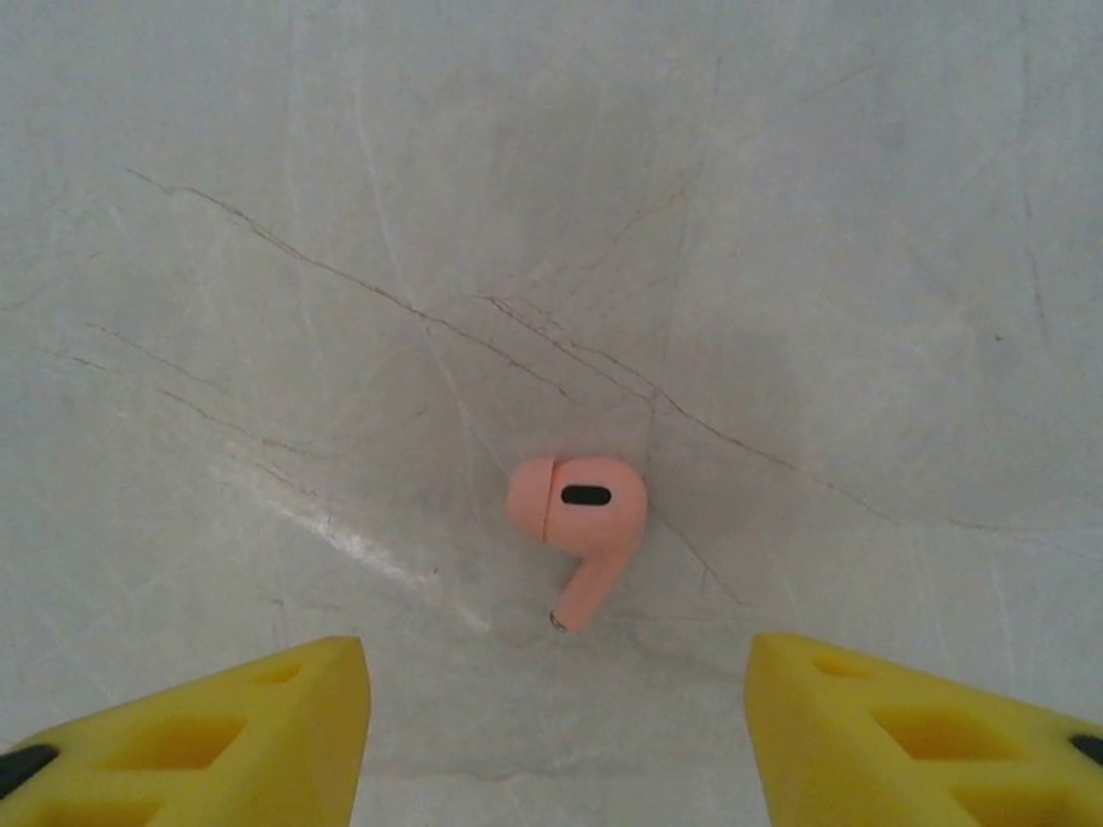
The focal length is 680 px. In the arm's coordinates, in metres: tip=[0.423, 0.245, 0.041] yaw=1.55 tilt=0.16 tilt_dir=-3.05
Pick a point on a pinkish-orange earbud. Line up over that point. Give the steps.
Pinkish-orange earbud: pixel (583, 507)
Where the gripper would land: (555, 586)
Gap right in the image ≈ 0.005 m
Gap up in the image ≈ 0.019 m
Image right, in the arm's axes = (cos(yaw), sin(yaw)) = (cos(1.55), sin(1.55)) = (0.021, 1.000)
Image up, in the arm's axes = (-sin(yaw), cos(yaw)) = (-1.000, 0.021)
Move = gap right × image right + gap up × image up = 0.005 × (0.021, 1.000) + 0.019 × (-1.000, 0.021) = (-0.019, 0.005) m
Goal = tip + move = (0.423, 0.245) + (-0.019, 0.005) = (0.404, 0.250) m
Distance to move = √((-0.019)² + 0.005²) = 0.01965 m
Already lined up (within 0.02 m)? 0.01965 < 0.02, so yes
